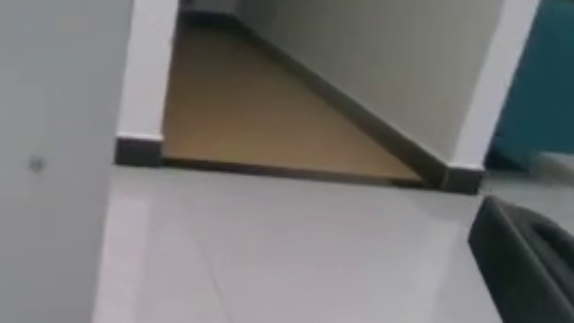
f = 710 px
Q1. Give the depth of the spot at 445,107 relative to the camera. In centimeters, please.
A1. 215.4 centimeters.

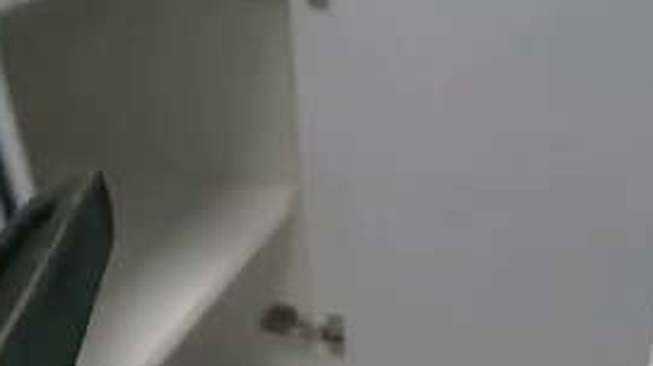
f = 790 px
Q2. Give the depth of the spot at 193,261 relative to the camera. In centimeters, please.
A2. 72.2 centimeters.

